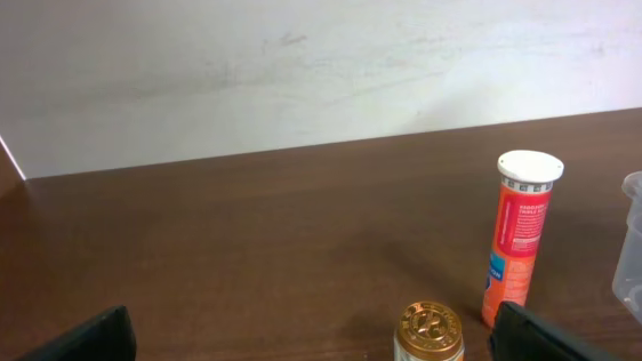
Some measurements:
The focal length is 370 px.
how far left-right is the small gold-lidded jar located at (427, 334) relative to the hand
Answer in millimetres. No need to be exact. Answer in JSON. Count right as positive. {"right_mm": 67}
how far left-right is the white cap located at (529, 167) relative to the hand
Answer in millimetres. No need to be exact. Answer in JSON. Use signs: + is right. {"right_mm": 127}
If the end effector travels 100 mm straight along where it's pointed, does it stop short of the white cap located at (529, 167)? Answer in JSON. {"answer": true}
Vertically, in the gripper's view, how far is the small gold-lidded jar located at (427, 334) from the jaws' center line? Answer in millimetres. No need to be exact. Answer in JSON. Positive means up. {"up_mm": -102}
